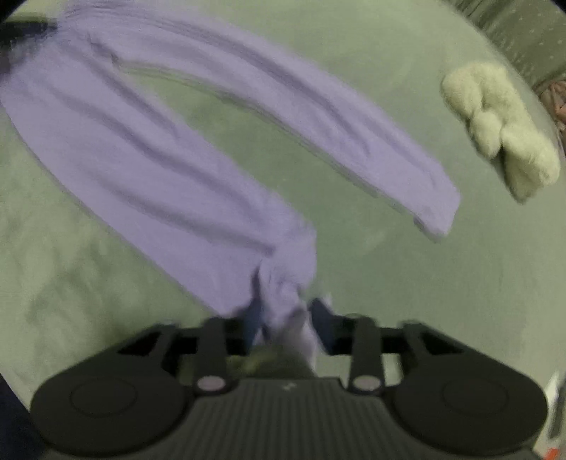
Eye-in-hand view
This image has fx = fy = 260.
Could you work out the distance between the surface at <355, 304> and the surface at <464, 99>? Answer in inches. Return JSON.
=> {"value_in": 16}
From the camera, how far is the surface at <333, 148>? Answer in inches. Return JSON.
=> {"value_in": 10}
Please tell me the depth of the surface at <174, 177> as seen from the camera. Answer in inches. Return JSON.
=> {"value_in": 8}
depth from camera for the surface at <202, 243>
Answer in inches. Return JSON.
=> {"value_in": 8}
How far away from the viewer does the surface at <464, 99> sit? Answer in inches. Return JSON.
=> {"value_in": 13}
